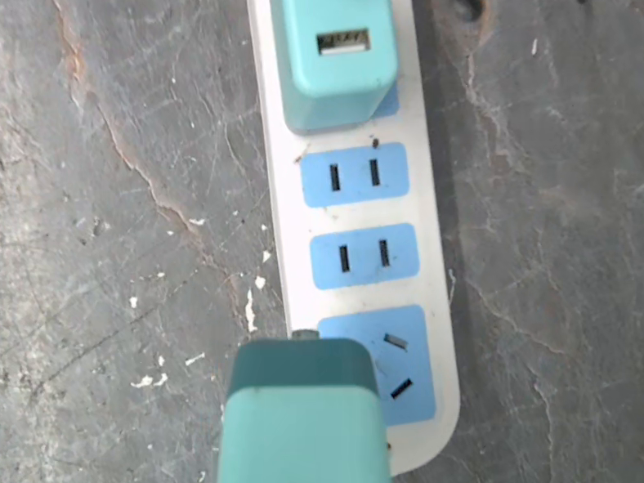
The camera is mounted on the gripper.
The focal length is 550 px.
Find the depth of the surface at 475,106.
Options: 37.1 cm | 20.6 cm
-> 20.6 cm
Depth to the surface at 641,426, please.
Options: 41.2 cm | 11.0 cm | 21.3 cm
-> 21.3 cm
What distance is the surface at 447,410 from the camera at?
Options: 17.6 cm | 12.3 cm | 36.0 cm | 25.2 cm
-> 17.6 cm
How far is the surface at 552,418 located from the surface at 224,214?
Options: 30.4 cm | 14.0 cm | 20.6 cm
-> 14.0 cm
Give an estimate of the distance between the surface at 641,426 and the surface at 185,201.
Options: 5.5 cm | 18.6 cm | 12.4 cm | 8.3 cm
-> 18.6 cm
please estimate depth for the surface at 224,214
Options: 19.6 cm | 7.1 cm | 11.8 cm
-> 19.6 cm
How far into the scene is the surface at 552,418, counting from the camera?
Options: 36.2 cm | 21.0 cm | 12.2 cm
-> 21.0 cm
